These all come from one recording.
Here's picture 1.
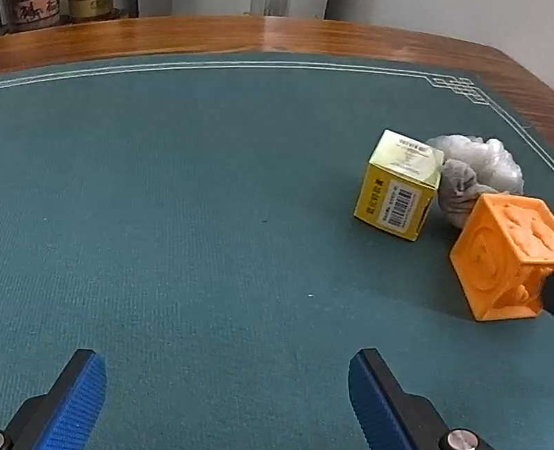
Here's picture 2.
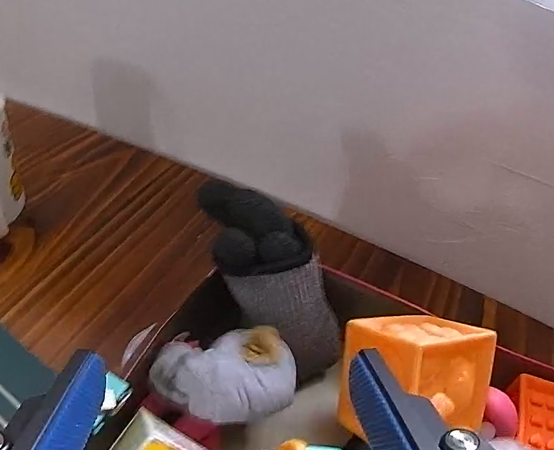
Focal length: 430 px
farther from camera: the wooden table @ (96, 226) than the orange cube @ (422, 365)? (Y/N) Y
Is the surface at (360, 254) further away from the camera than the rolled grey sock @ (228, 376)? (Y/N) Y
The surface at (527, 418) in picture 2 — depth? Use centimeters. The image puts the surface at (527, 418) in picture 2 at a depth of 18.6 centimetres.
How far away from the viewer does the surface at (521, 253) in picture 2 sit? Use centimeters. The camera depth at the surface at (521, 253) in picture 2 is 29.6 centimetres.
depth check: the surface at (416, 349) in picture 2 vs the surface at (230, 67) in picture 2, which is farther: Between the surface at (416, 349) in picture 2 and the surface at (230, 67) in picture 2, the more distant from the lens is the surface at (230, 67) in picture 2.
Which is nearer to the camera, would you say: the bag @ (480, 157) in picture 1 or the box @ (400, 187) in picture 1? Of the two, the bag @ (480, 157) in picture 1 and the box @ (400, 187) in picture 1, the one nearest the camera is the box.
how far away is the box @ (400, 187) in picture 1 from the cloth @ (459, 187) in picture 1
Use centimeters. The straight-line distance between the cloth @ (459, 187) in picture 1 and the box @ (400, 187) in picture 1 is 4.2 centimetres.
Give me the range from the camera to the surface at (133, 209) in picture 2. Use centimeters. Relative to the camera, the surface at (133, 209) in picture 2 sits at a depth of 35.2 centimetres.
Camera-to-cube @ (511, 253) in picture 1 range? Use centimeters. In camera coordinates, the cube @ (511, 253) in picture 1 has a depth of 20.3 centimetres.
